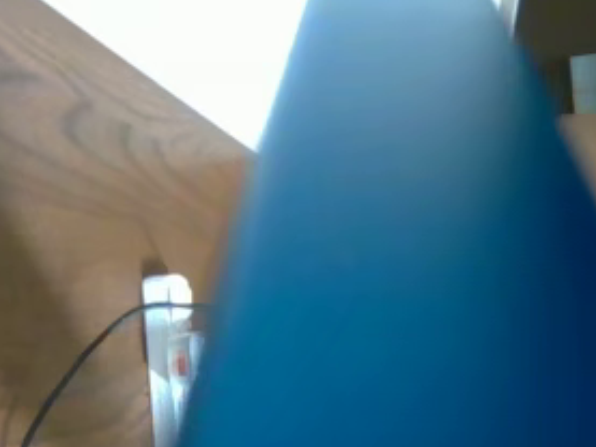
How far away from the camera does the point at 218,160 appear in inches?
37.03

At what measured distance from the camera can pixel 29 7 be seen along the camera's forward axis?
55.6 cm

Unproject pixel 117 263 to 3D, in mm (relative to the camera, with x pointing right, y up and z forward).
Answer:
(-158, -36, 638)

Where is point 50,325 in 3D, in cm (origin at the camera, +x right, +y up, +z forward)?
(-17.8, -7.5, 52.3)

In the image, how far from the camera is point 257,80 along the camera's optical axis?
31.87 inches

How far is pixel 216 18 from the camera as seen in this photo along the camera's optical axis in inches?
25.28

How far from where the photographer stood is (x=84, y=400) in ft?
1.815

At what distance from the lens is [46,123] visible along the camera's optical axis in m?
0.559

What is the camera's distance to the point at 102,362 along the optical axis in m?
0.586

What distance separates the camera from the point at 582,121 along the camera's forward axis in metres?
0.966

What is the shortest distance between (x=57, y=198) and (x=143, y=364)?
0.185 metres

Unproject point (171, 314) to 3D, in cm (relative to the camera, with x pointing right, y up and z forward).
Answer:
(-11.7, -8.7, 66.7)

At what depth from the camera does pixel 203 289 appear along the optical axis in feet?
2.726
